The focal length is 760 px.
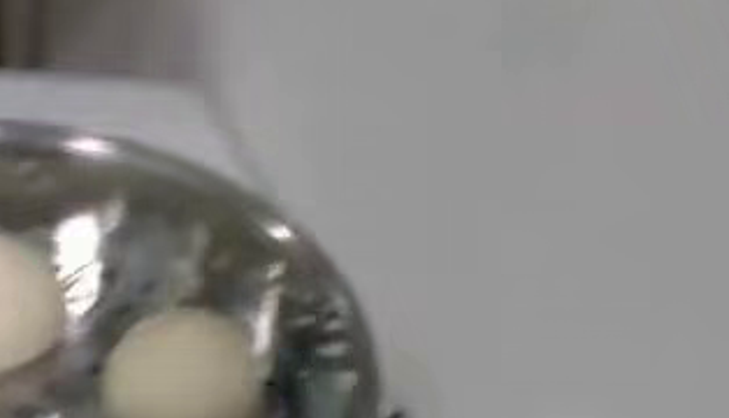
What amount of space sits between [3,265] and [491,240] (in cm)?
30.0

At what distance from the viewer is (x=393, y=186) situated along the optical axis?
65.1 cm

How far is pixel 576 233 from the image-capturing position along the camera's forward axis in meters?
0.475

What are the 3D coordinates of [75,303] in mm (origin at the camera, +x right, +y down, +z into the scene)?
(-154, 52, 449)

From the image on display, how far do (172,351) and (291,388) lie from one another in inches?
2.28

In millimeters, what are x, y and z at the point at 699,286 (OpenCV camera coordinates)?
(187, 43, 397)

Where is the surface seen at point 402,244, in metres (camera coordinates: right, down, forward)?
(0.034, 0.030, 0.641)

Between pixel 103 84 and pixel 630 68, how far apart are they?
0.649 meters

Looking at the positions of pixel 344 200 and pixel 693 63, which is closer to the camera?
pixel 693 63

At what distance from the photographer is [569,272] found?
0.481 metres

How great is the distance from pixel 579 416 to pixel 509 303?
94 millimetres

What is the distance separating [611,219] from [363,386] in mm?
193

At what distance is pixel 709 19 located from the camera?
0.383m

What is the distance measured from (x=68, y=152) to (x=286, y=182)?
1.225 feet

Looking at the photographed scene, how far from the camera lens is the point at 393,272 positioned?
25.84 inches

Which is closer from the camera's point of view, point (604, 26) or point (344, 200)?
point (604, 26)

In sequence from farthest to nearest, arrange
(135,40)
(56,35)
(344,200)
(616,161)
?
1. (56,35)
2. (135,40)
3. (344,200)
4. (616,161)

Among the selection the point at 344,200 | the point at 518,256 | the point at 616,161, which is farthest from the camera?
the point at 344,200

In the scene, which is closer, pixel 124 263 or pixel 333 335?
pixel 333 335

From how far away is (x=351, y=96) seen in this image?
698 millimetres

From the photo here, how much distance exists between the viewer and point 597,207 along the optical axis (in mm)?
458

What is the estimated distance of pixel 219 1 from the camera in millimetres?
931

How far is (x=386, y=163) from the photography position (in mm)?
656
